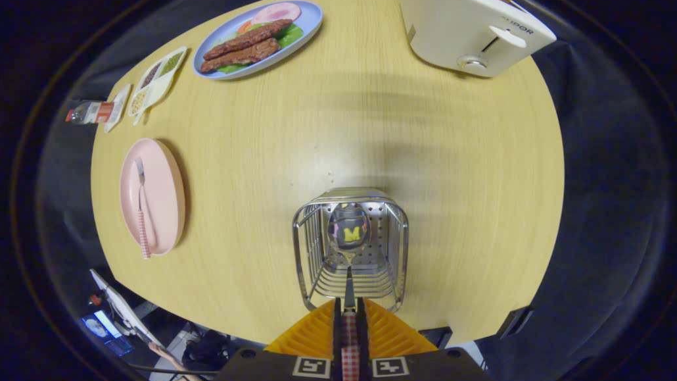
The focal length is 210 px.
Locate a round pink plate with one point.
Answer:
(165, 196)

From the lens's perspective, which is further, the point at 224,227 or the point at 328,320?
the point at 224,227

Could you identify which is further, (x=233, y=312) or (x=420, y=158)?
(x=233, y=312)

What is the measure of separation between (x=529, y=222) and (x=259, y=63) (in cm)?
42.8

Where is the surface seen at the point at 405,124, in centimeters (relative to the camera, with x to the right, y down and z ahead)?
(7.3, -8.5, 21.6)

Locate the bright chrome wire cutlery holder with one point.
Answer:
(398, 245)

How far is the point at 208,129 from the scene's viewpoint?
23.9 centimetres

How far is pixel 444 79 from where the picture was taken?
204 millimetres

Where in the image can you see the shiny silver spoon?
(349,245)

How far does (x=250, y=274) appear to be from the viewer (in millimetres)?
252

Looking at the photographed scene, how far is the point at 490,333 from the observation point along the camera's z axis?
0.743 ft

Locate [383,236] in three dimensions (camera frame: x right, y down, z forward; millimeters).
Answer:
(49, 57, 222)

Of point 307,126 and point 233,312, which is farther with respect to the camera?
point 233,312

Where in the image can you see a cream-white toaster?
(451, 28)

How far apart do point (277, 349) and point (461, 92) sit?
0.32 m

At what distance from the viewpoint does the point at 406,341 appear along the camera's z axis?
72mm

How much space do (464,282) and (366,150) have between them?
23.8 cm

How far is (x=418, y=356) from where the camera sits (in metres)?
0.05

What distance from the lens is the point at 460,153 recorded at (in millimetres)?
212

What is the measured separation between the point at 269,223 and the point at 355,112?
17.6cm

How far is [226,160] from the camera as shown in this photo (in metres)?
0.24

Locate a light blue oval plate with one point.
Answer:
(313,18)

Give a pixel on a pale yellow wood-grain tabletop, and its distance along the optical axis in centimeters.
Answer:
(332, 120), 22.3 centimeters
